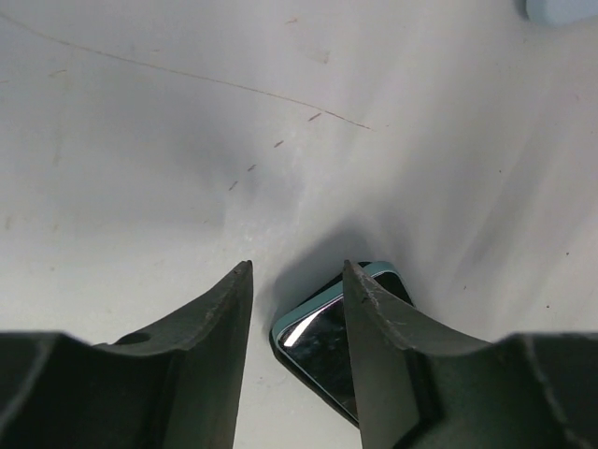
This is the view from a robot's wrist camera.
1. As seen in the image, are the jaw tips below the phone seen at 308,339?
no
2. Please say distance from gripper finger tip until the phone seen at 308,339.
51 millimeters
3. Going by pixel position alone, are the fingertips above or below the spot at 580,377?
above
